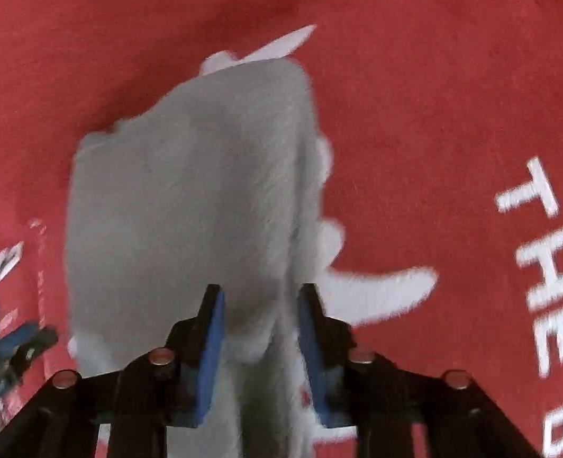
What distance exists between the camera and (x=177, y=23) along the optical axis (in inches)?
8.39

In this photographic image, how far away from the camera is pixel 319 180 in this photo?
188mm

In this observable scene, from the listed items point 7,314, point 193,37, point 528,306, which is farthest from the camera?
point 7,314

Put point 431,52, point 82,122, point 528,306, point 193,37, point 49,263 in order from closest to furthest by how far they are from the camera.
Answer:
point 528,306, point 431,52, point 193,37, point 82,122, point 49,263

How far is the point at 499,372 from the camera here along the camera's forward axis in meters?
0.13

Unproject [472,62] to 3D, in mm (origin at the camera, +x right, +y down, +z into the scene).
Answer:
(121, -100, 157)

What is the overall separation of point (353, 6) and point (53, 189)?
1.443ft

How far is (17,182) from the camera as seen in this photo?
33.2 centimetres

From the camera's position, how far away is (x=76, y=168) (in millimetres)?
284

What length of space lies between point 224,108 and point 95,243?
0.15m

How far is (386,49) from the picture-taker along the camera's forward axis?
0.607 feet

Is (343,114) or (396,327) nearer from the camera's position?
(396,327)

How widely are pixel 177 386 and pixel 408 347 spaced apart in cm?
12.4

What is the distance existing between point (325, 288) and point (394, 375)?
0.353 feet

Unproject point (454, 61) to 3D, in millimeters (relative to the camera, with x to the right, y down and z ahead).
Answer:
(110, -101, 162)

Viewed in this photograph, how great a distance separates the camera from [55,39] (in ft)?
0.60

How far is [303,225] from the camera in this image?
0.583 ft

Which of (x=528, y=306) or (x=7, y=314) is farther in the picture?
(x=7, y=314)

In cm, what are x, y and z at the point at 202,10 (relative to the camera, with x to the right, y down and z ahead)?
(-5.9, -17.0, 20.9)

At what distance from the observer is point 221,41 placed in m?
0.25

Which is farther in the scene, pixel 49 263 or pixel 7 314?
pixel 7 314

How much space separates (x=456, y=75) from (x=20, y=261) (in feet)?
2.64

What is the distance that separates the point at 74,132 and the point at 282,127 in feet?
0.84
